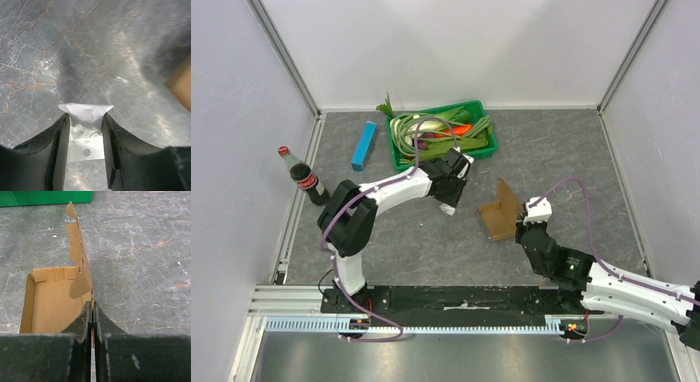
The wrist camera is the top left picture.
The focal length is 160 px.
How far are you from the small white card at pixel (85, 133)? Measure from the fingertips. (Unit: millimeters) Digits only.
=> 19
